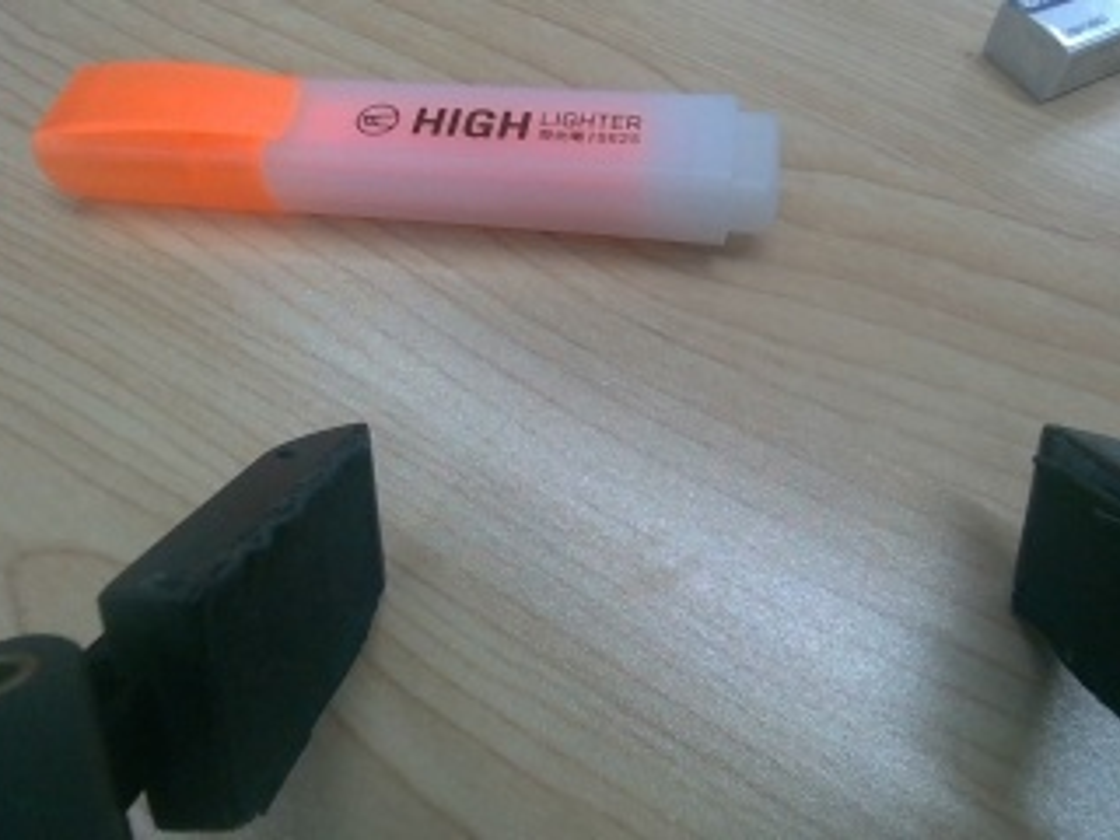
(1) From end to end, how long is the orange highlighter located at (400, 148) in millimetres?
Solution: 120 millimetres
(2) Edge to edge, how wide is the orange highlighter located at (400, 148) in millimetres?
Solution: 22 millimetres
